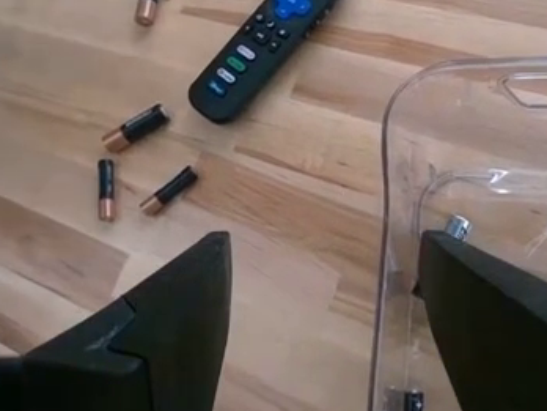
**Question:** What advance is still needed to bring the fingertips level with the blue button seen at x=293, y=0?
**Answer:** About 26.7 centimeters

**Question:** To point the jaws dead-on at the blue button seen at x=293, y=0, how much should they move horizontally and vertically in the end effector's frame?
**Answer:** Left 0.5 centimeters, up 3.8 centimeters

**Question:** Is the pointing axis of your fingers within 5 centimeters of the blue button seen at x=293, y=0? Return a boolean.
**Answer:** True

